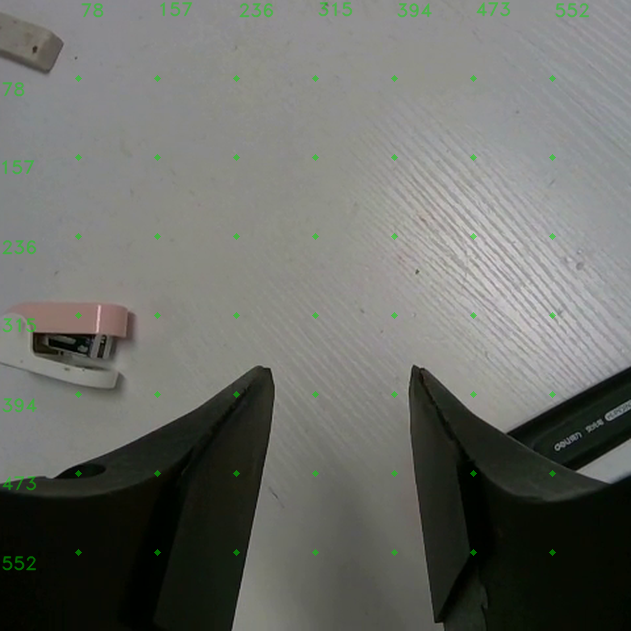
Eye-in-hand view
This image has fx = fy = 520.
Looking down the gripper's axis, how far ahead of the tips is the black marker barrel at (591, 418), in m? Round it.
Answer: 0.02 m.
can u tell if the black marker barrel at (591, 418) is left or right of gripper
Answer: Right.
